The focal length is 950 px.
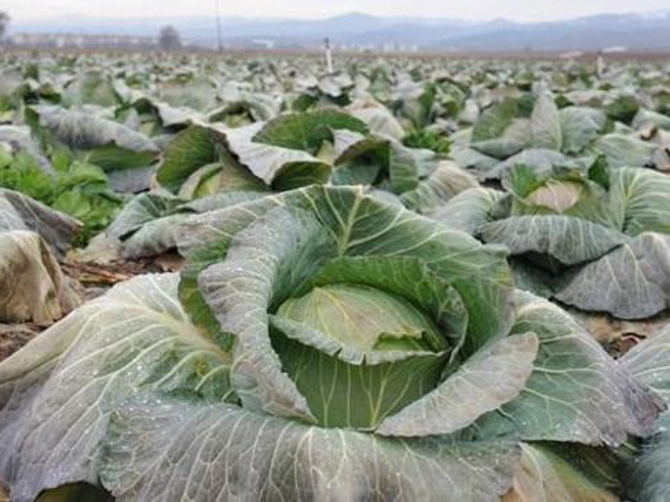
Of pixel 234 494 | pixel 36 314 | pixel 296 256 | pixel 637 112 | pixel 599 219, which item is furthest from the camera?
pixel 637 112

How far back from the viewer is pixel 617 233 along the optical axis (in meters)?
4.54

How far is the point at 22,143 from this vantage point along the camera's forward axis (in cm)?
657

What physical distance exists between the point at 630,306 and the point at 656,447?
1.97m

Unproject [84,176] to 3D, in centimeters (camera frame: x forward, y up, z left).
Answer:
(554, 44, 148)

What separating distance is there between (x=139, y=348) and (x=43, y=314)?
1.53 m

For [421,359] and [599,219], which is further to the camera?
[599,219]

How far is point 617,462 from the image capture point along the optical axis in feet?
7.63

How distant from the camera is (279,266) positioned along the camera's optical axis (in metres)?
2.32

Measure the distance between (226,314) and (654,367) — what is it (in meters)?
1.33

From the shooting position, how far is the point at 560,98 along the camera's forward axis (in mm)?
11217

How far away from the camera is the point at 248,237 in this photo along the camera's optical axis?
2.32 meters

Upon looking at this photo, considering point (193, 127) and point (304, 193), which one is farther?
point (193, 127)

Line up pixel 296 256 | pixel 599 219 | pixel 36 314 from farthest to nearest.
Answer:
pixel 599 219
pixel 36 314
pixel 296 256

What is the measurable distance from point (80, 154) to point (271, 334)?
465cm

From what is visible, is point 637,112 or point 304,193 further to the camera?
point 637,112

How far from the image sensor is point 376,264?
2438mm

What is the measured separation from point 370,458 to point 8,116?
27.9ft

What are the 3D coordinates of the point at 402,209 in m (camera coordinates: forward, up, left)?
(2.65, 0.12, -0.19)

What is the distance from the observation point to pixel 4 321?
3.74 metres

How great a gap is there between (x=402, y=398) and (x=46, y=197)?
3646 mm

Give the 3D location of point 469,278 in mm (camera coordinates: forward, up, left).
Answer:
(2414, -70, -342)

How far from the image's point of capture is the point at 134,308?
251 cm
